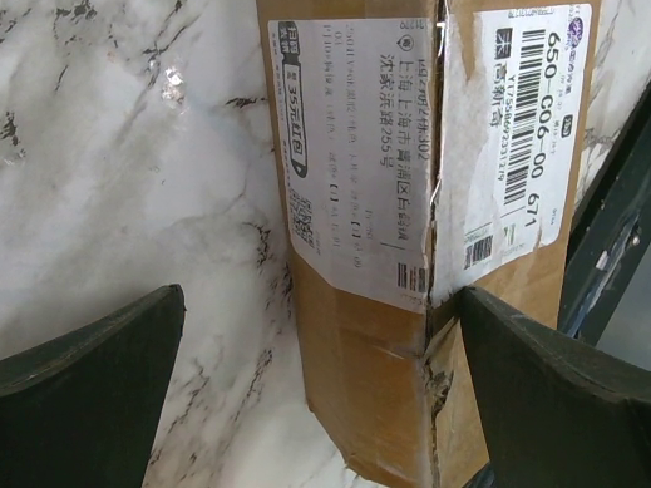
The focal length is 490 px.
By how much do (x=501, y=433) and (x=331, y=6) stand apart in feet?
0.355

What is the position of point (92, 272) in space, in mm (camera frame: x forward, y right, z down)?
(144, -68, 8)

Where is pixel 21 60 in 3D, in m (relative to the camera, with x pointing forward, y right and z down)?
(0.119, -0.073, -0.044)

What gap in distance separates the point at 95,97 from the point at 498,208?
114mm

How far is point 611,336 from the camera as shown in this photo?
1.496 ft

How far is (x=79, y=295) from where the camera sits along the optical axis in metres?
0.144

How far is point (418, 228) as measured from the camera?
0.123m

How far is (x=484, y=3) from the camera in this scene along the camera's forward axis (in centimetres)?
10.7

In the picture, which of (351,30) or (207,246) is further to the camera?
(207,246)

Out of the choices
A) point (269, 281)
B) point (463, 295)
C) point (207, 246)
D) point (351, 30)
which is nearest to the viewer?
point (351, 30)

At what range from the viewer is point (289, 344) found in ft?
0.663

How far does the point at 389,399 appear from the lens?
155mm

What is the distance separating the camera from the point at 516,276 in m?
0.155

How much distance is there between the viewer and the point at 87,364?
9.5 centimetres

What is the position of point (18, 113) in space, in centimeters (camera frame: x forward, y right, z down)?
(12.1, -7.6, -3.2)

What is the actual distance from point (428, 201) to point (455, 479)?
105 millimetres

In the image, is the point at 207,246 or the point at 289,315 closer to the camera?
the point at 207,246

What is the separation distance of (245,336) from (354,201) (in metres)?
0.079

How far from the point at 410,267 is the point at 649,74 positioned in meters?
0.327

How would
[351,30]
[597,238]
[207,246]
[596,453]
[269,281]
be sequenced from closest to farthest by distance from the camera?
[596,453] → [351,30] → [207,246] → [269,281] → [597,238]

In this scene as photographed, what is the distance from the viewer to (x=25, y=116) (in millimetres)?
122

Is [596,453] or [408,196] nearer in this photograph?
[596,453]

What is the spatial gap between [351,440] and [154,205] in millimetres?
109
